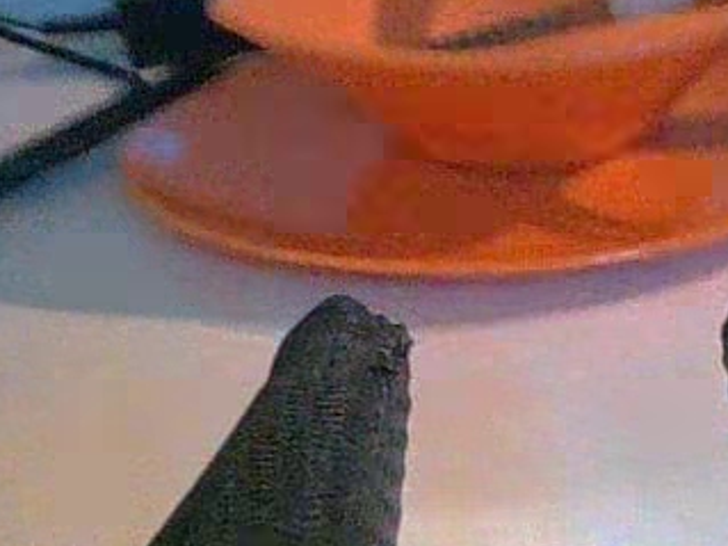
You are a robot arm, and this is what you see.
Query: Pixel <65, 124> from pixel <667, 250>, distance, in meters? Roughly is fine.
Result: Roughly 0.22 meters in a straight line.
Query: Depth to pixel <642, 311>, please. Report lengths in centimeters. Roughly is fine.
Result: Roughly 22 centimeters.
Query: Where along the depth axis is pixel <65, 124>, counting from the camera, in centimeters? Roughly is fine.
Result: I'd say 34 centimeters.
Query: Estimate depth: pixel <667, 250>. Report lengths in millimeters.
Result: It's roughly 222 millimeters from the lens.
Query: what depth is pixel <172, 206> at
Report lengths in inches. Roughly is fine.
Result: About 11 inches from the camera.
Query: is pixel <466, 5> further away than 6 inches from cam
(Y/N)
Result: Y
